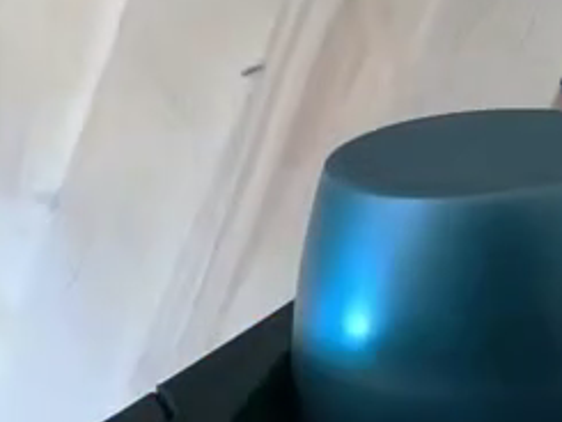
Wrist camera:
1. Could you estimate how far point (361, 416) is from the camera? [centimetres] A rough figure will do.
I'd estimate 7 cm.
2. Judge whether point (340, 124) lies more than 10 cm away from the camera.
yes
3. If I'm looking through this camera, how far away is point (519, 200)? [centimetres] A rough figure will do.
Its depth is about 7 cm.
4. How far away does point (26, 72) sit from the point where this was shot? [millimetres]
Approximately 258 mm.
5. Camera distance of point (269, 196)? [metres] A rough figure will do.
Roughly 0.24 m.
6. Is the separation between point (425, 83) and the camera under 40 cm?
yes
